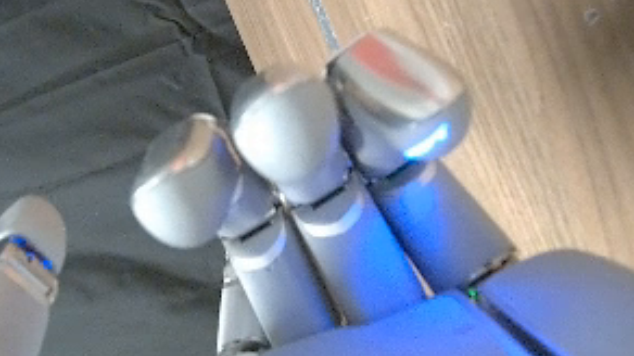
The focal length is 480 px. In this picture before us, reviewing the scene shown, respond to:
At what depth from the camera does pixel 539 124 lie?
190 millimetres

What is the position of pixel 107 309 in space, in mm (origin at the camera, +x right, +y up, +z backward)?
(-280, -161, -599)

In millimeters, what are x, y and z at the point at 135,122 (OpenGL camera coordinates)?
(-237, 65, -601)

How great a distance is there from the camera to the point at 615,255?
0.599 feet

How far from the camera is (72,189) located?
0.587 m

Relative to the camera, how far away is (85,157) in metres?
0.589

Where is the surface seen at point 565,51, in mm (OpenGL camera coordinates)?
(76, 36, -168)

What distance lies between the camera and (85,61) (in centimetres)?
58.7

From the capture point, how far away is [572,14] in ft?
0.526

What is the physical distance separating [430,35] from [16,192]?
56.1 centimetres

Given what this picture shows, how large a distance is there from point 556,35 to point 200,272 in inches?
21.07

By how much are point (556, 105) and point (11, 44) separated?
0.620 m

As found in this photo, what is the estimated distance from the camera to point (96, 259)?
23.44 inches

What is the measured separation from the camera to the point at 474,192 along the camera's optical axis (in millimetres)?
244

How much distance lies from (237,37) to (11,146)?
1.040 ft

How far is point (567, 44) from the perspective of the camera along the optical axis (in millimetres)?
166
